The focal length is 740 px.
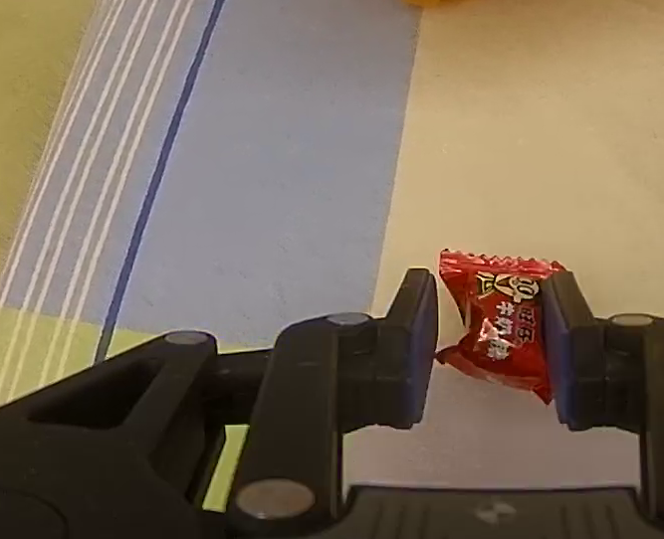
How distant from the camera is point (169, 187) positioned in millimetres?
234

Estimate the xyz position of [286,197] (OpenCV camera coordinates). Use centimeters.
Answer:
(-1.4, -2.1, 22.5)

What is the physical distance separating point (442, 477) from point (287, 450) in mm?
118

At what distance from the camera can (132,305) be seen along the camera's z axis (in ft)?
0.720

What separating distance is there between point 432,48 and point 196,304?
113mm

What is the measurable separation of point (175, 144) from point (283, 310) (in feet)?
0.230

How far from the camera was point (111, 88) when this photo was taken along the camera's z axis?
0.256 meters

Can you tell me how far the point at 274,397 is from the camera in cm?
8.7

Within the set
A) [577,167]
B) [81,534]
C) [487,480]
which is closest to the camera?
[81,534]

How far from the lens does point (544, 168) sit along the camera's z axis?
21.3cm

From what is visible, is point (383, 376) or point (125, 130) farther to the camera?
point (125, 130)

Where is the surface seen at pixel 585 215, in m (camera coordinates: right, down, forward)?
(0.072, -0.015, 0.205)

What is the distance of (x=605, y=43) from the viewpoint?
0.226 metres

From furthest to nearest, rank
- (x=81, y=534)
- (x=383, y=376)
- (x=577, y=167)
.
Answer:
(x=577, y=167), (x=383, y=376), (x=81, y=534)

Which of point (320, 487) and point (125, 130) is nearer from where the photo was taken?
point (320, 487)

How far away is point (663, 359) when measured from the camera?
8.8cm

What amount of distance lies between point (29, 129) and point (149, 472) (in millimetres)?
721

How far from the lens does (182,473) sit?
0.084 m

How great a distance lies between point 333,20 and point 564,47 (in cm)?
8.1

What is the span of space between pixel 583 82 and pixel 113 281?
0.161 m

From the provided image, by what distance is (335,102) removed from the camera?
0.773 feet

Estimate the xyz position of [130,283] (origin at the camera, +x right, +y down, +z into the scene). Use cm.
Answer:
(-6.2, 0.6, 22.3)

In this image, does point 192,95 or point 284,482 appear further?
point 192,95
